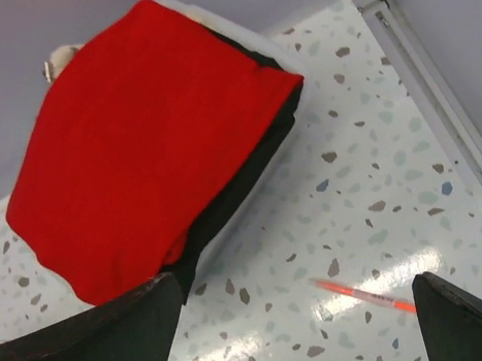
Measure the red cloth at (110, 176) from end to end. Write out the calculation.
Actual span ≈ 29.4 cm
Opposite edges: (48, 267), (210, 33)
Span in pixels = √((210 − 48)² + (267 − 33)²) = 285 px
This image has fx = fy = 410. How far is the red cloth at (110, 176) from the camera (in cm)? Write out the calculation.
Depth = focal length × actual span / span in pixels = 410 × 29.4 / 285 = 42.3 cm
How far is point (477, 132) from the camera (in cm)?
49.4
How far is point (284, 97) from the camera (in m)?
0.399
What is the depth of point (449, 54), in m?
0.483
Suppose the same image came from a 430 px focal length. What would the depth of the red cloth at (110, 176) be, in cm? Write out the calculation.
Depth = focal length × actual span / span in pixels = 430 × 29.4 / 285 = 44.4 cm
